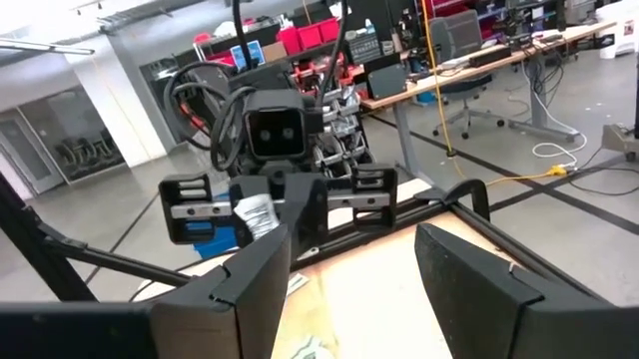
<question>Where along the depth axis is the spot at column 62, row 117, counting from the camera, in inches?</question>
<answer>Approximately 206.2 in</answer>
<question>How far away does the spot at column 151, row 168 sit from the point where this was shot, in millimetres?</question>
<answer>Approximately 5654 mm</answer>
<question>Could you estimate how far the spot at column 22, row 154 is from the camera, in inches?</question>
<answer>Approximately 205.9 in</answer>
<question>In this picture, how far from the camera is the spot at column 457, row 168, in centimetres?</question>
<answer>Approximately 267.8 cm</answer>
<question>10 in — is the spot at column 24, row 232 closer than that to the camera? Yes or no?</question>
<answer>No</answer>
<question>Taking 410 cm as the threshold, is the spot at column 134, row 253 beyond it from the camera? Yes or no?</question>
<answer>No</answer>
